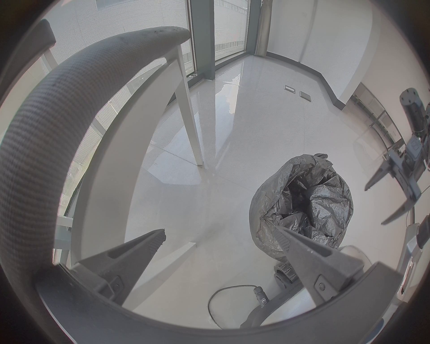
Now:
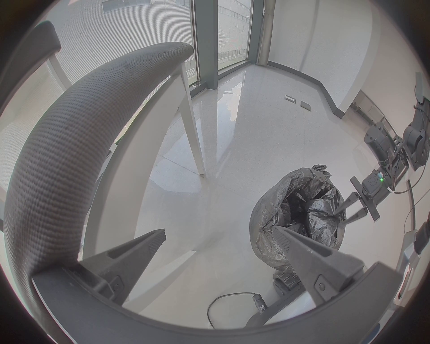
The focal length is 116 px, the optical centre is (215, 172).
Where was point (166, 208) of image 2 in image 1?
[165, 200]
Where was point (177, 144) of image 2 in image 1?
[175, 135]
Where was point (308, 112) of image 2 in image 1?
[308, 102]
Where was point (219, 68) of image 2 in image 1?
[216, 59]
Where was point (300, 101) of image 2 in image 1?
[299, 92]
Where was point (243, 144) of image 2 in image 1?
[242, 134]
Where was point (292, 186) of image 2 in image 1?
[293, 173]
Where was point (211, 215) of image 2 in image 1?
[210, 206]
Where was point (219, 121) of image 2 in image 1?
[217, 111]
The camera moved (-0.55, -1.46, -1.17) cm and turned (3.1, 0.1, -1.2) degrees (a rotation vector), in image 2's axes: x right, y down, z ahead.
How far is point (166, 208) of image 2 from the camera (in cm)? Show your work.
In image 1: (165, 200)
Lens distortion: small
Without the rotation = (165, 200) rotated by (-3.1, -0.1, 1.2) degrees = (163, 206)
Disparity in x = 163 − 166 = -3 px, too small to triangulate
Estimated depth ≈ 44.1 cm
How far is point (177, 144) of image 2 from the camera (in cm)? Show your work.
In image 1: (175, 135)
Lens distortion: small
Without the rotation = (175, 135) rotated by (-3.1, -0.1, 1.2) degrees = (176, 141)
Disparity in y = 141 − 144 = -3 px, too small to triangulate
Estimated depth ≈ 59.7 cm
